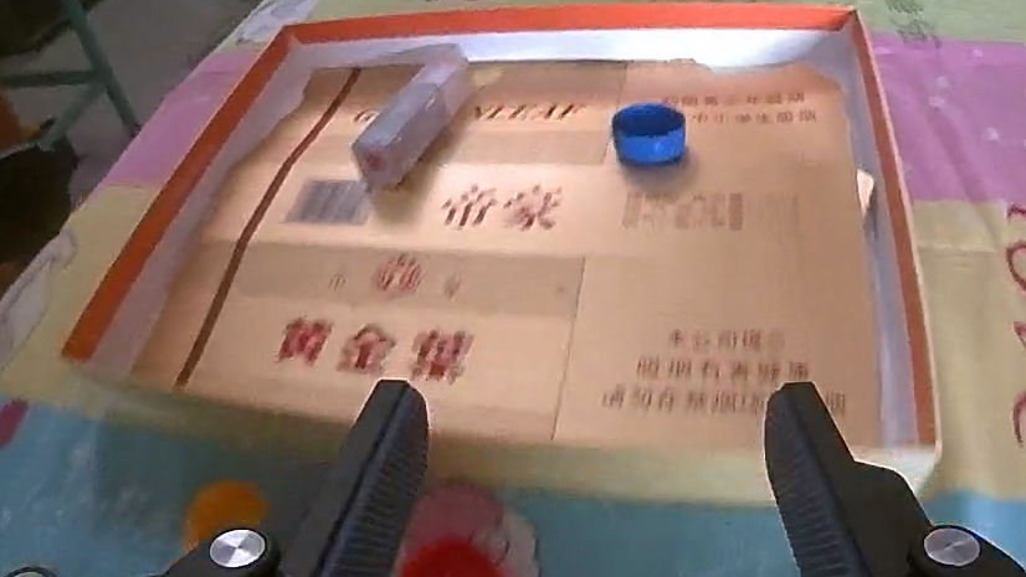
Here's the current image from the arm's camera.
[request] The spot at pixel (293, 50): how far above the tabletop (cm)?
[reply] 1.8 cm
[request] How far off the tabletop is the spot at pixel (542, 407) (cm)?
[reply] 0.0 cm
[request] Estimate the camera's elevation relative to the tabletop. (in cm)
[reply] 21.2 cm
